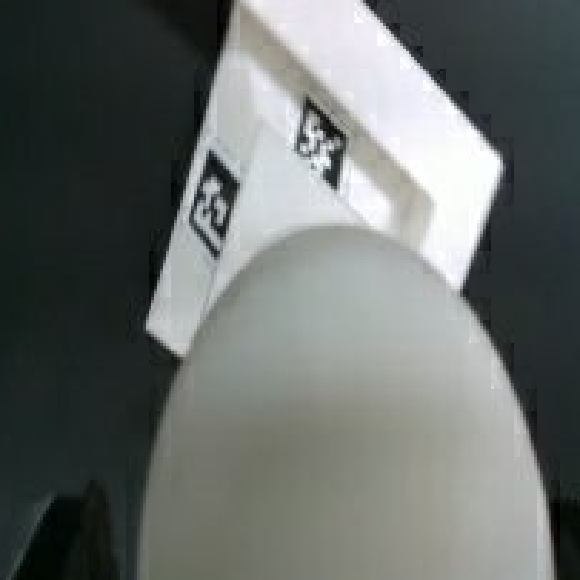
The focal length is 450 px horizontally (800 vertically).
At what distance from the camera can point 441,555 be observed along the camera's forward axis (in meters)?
0.067

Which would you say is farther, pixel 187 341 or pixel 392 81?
pixel 187 341

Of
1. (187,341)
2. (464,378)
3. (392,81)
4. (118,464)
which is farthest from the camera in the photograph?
(118,464)

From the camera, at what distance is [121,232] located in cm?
19.4

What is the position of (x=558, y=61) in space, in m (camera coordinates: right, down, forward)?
(0.121, -0.058, 0.204)

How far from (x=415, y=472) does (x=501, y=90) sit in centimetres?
16.9

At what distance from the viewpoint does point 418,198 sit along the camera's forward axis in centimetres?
18.5

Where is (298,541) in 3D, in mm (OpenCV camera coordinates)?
(1, 19, 61)

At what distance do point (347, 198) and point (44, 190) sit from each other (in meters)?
0.126

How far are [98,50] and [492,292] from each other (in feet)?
0.613

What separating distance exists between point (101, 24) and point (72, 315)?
0.232ft

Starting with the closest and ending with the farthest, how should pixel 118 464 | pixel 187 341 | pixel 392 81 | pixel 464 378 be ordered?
pixel 464 378 < pixel 392 81 < pixel 187 341 < pixel 118 464

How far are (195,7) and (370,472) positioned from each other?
0.152 metres

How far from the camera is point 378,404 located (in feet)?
0.209

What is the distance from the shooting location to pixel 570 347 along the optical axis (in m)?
0.228

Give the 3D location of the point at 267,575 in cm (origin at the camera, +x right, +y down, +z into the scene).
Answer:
(-0.3, 2.1, 6.0)

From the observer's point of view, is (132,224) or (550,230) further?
(550,230)

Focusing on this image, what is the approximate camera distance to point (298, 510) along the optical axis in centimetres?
6.1

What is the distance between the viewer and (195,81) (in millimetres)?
188

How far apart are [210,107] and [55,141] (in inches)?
2.53

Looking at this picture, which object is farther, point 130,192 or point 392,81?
point 130,192

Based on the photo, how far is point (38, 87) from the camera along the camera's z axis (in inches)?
7.15

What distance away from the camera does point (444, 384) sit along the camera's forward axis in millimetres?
69
